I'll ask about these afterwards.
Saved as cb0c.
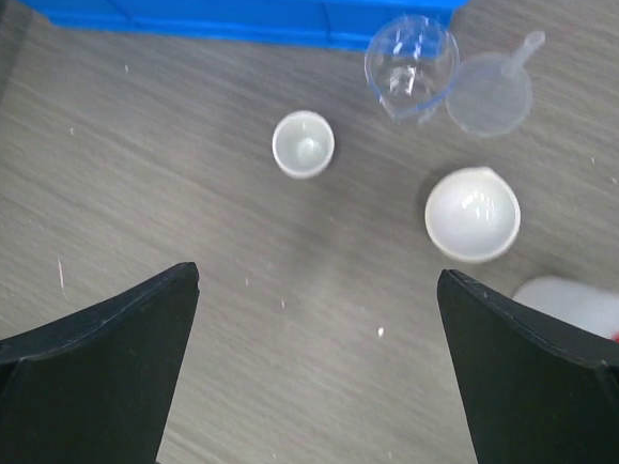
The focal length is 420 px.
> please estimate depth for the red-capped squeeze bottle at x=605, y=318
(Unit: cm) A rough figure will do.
about 20cm
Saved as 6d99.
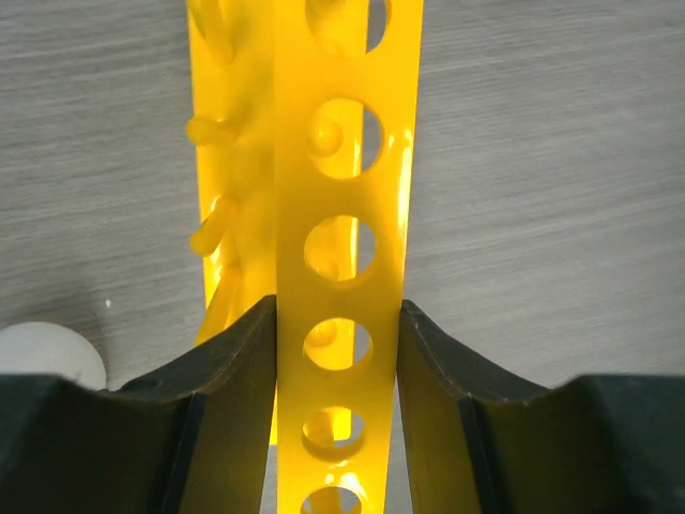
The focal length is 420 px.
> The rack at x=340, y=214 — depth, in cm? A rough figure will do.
about 12cm
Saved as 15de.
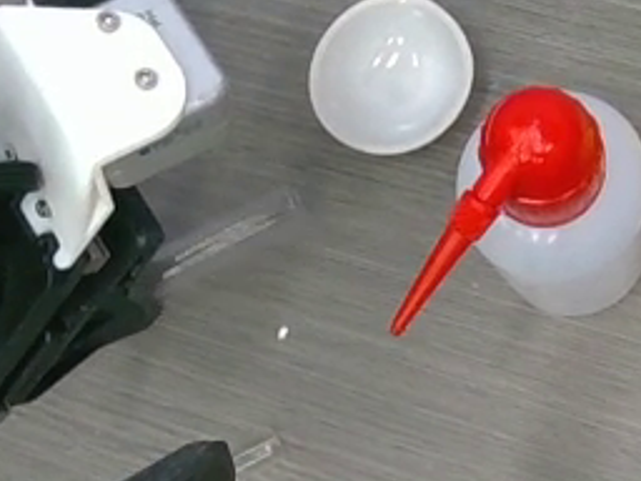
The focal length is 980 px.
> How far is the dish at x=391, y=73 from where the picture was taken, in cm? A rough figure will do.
about 40cm
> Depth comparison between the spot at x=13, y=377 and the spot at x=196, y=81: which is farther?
the spot at x=13, y=377
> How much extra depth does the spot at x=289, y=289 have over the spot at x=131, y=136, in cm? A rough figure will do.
about 14cm
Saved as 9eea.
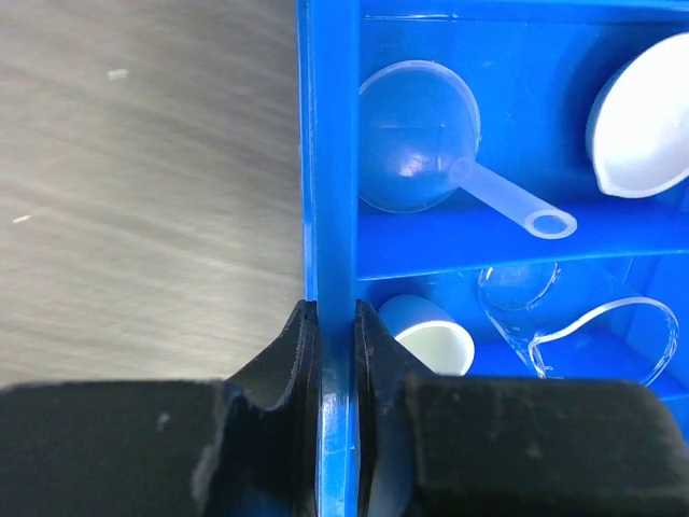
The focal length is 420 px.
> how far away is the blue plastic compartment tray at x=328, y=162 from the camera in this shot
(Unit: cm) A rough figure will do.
about 10cm
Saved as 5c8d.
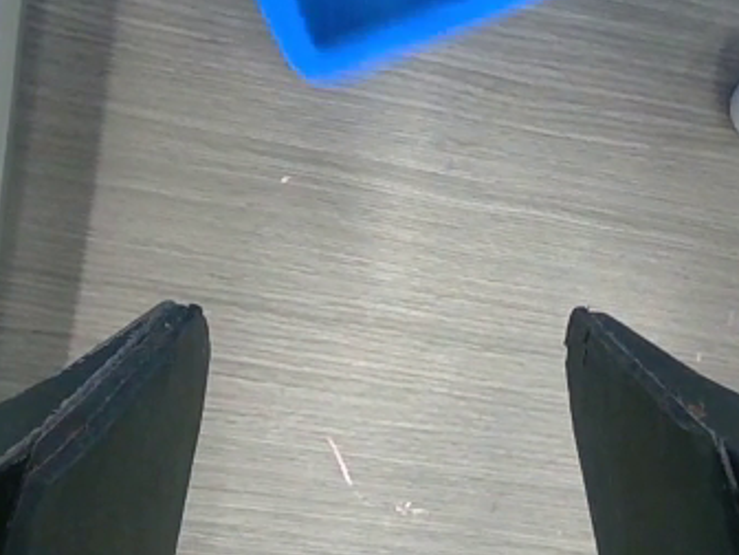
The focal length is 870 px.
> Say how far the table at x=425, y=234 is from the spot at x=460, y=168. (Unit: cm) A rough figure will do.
about 3cm
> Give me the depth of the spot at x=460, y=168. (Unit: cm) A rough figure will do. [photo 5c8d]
about 37cm
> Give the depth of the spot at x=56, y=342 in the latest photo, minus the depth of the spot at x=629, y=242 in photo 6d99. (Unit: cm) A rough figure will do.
12cm
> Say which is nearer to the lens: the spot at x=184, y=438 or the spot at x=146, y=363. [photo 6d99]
the spot at x=184, y=438
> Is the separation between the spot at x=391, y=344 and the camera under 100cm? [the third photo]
yep
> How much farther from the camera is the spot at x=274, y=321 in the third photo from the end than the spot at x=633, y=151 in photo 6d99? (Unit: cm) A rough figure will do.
19cm
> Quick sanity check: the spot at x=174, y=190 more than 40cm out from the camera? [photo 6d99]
nope
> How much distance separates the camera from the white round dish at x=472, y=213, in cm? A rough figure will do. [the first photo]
about 30cm
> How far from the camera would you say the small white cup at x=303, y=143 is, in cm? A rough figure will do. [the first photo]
about 32cm
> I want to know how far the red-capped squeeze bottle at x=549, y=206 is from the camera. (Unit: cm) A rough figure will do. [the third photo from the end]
about 26cm
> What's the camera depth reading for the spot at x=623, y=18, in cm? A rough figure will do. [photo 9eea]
about 17cm
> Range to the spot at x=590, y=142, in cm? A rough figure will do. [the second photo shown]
about 22cm
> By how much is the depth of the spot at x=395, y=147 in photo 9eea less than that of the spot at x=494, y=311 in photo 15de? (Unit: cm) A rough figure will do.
20cm
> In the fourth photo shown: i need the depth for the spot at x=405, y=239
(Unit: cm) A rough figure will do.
about 17cm
